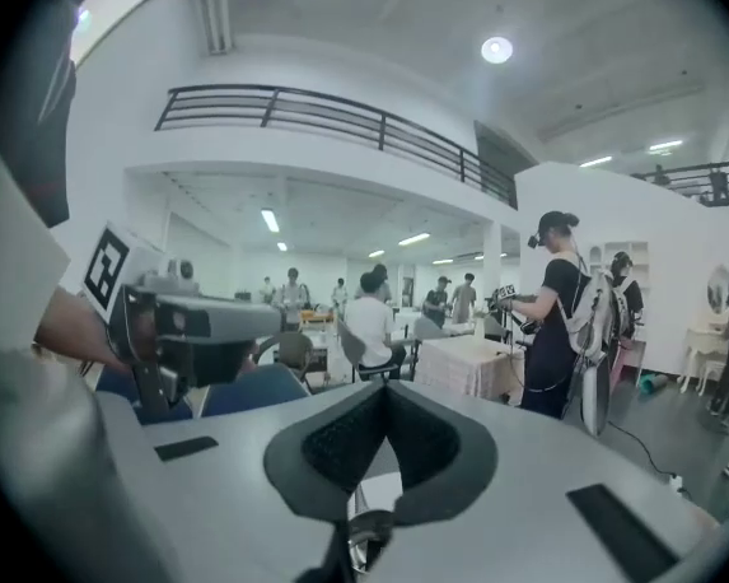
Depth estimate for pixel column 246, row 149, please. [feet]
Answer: Maybe 5.4 ft.
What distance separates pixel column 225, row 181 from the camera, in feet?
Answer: I'd estimate 7.9 ft.
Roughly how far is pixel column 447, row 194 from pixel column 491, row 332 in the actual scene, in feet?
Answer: Roughly 7.0 ft in a straight line.
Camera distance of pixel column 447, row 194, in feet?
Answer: 8.1 ft.
